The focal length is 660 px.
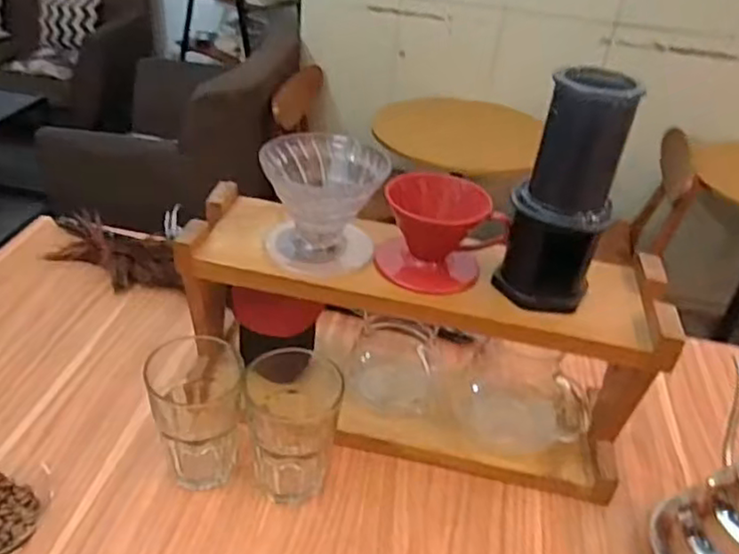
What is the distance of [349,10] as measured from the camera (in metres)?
2.23

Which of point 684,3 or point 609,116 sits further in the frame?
point 684,3

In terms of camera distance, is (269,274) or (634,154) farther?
(634,154)

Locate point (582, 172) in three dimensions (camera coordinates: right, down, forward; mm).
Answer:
(165, -81, 524)

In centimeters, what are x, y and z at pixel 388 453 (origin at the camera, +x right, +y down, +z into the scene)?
(1.8, 17.8, 67.7)

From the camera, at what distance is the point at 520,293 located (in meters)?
0.59

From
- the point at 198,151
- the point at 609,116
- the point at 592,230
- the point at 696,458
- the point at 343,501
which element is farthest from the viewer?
the point at 198,151

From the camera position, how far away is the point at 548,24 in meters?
2.21

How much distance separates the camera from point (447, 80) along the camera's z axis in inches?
91.57

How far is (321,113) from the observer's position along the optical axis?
239.5 cm

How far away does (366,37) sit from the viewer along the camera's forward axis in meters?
2.26

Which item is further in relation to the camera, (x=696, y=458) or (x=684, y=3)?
(x=684, y=3)

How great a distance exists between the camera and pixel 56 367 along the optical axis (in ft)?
2.37

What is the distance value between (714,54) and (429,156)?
3.255 ft

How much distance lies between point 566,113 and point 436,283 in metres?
0.19

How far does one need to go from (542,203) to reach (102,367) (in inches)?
19.78

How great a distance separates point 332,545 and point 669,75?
7.288 feet

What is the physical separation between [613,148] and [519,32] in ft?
6.11

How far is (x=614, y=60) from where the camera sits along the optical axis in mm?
2232

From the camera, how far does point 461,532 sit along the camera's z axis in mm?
617

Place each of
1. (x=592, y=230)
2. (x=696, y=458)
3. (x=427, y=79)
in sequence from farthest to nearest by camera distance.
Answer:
1. (x=427, y=79)
2. (x=696, y=458)
3. (x=592, y=230)

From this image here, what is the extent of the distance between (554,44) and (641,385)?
6.196 ft

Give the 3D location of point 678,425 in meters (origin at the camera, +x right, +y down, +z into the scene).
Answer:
(0.342, 0.165, 0.766)
